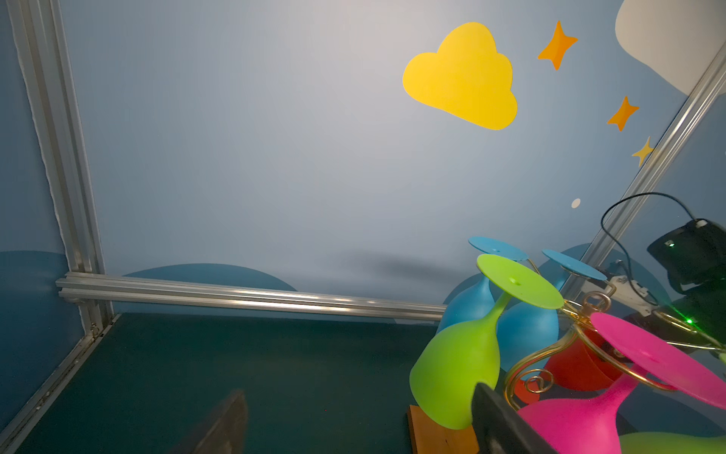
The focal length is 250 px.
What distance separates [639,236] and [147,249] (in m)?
1.11

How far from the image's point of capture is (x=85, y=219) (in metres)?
0.41

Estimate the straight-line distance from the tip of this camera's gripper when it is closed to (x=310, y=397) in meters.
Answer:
0.40

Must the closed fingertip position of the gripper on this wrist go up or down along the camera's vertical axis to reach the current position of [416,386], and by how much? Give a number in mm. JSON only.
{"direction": "down", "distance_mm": 88}

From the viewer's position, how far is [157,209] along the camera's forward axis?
428mm

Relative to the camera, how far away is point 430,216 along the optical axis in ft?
1.83

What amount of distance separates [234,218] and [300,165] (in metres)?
0.15

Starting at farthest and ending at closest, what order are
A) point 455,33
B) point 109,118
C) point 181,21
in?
point 455,33 > point 109,118 > point 181,21

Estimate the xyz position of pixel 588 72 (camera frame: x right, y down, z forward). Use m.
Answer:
(0.432, -0.307, 0.477)

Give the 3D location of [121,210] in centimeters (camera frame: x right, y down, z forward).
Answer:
(-38.8, -5.7, 41.5)

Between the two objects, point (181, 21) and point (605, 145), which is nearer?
point (181, 21)

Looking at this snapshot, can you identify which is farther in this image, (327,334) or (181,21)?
(327,334)

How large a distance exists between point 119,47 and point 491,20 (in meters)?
0.54

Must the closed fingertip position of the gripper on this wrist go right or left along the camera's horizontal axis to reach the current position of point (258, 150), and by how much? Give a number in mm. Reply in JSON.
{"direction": "left", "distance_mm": 167}

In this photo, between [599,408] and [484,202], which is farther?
[484,202]

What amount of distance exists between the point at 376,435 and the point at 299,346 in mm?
204

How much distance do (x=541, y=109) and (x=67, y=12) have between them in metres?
0.73

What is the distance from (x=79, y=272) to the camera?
16.88 inches

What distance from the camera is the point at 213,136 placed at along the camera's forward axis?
1.312ft

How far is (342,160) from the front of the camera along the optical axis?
46.2cm

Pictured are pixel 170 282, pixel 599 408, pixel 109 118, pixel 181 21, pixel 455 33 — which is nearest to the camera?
pixel 599 408

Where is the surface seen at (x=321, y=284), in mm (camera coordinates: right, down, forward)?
(-85, 81, 580)

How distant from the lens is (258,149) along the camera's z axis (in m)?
0.42

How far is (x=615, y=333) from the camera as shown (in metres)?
0.18

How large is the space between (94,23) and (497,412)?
1.757 feet

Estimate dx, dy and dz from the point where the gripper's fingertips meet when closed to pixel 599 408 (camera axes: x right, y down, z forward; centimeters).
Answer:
(17.7, 6.0, 9.1)

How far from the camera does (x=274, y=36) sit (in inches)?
14.24
